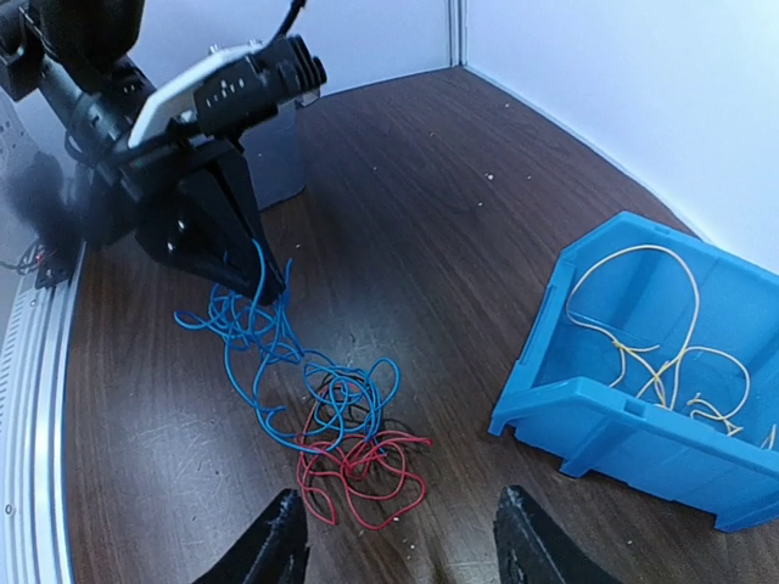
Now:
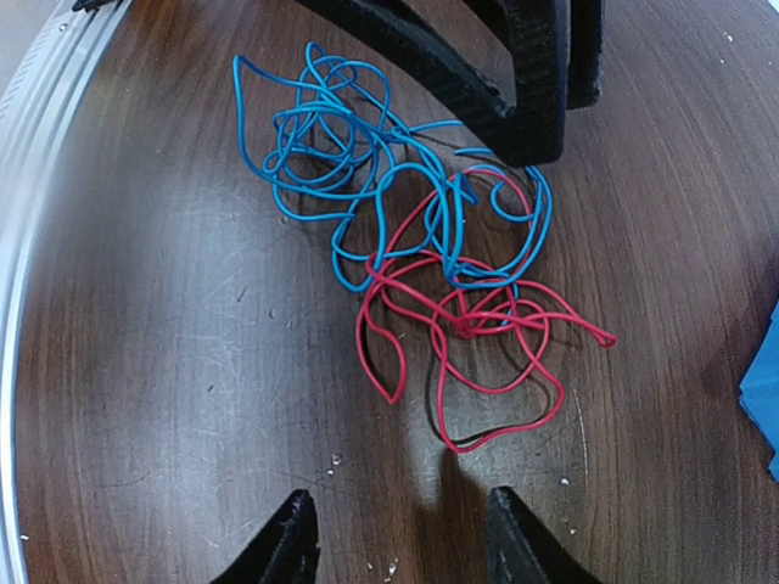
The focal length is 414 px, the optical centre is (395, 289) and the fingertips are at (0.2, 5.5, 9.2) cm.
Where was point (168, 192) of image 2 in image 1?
[145, 418]
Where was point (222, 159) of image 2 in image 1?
[170, 393]
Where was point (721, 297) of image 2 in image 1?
[486, 388]
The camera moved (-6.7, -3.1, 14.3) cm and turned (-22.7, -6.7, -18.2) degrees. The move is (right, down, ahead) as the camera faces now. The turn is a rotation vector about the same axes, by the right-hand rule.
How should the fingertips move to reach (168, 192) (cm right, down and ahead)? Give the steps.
Match in image 1: (145, 418)
Lens distortion: too large to triangulate
Estimated depth ≈ 18.5 cm
Right of the camera ≈ -11.6 cm
Down from the camera ≈ -4.9 cm
From the fingertips = (right, down, depth) - fingertips = (-11.6, -4.9, 18.5) - (0.2, 5.5, 9.2) = (-11.8, -10.4, 9.3) cm
Would closing now pinch that exact spot? no
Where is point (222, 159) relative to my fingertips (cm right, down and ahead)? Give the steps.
Match in image 1: (170, 393)
Lens distortion: too large to triangulate
Estimated depth ≈ 19.0 cm
Right of the camera ≈ -8.8 cm
Down from the camera ≈ -6.6 cm
From the fingertips = (right, down, depth) - fingertips = (-8.8, -6.6, 19.0) - (0.2, 5.5, 9.2) = (-9.0, -12.1, 9.8) cm
Would closing now pinch that exact spot? no
